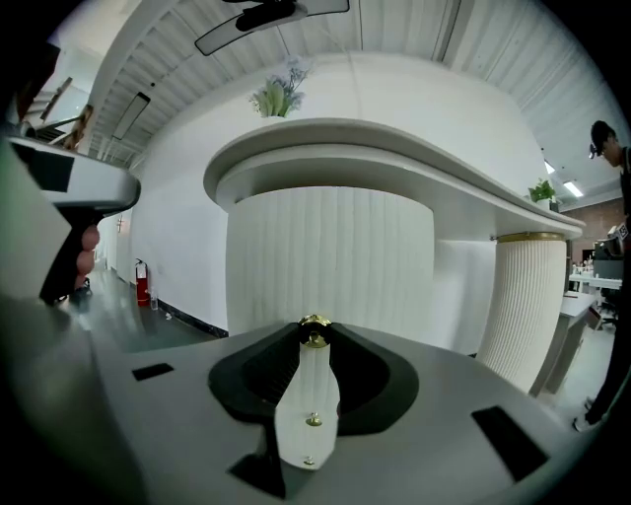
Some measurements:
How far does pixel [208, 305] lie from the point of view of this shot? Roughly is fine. Around 0.88m.
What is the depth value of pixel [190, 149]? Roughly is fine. Around 1.01m.
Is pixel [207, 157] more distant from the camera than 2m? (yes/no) No.
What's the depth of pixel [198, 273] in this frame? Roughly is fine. Around 0.91m.
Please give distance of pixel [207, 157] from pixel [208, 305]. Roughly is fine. Around 1.15m.
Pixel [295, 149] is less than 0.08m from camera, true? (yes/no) No.
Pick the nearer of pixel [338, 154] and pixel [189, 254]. Pixel [338, 154].
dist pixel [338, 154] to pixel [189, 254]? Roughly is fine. Around 1.28m.
